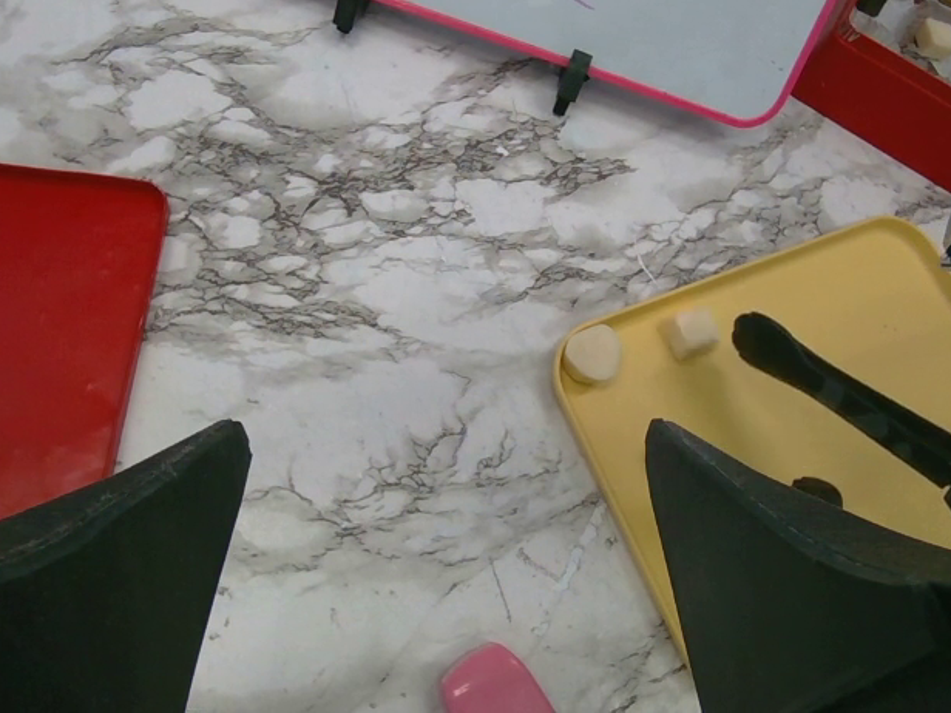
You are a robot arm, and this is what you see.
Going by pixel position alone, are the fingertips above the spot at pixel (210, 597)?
yes

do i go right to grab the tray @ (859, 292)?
yes

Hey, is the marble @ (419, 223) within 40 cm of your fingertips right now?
yes

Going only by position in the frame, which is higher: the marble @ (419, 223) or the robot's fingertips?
the marble @ (419, 223)

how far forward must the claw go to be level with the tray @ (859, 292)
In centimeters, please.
23.5 cm

